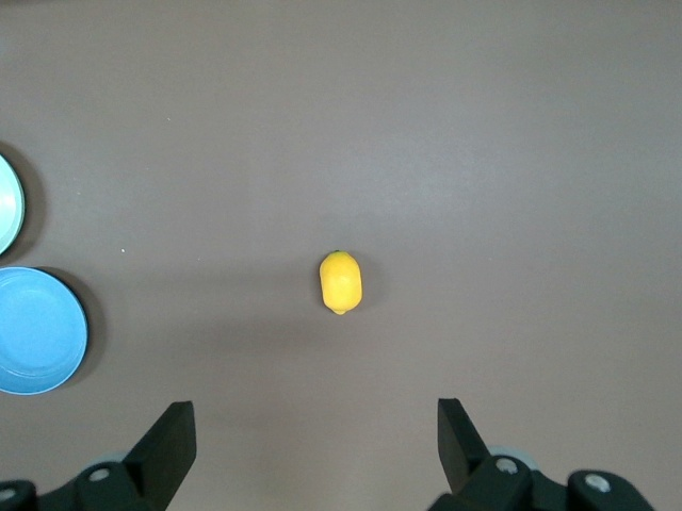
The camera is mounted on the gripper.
[request] Depth reading at the small yellow lemon @ (341, 281) (cm)?
[reply] 57.0 cm
[request] What's the range from the camera to pixel (187, 489) (cm)?
[reply] 66.7 cm
[request] Estimate how far from the lens pixel (152, 488) is. [cm]
[reply] 11.6 cm
[request] Determine the distance from pixel (187, 489) to pixel (546, 17). [cm]
[reply] 91.0 cm
[request] I want to know how far pixel (546, 17) is from the camera. [cm]
[reply] 58.5 cm
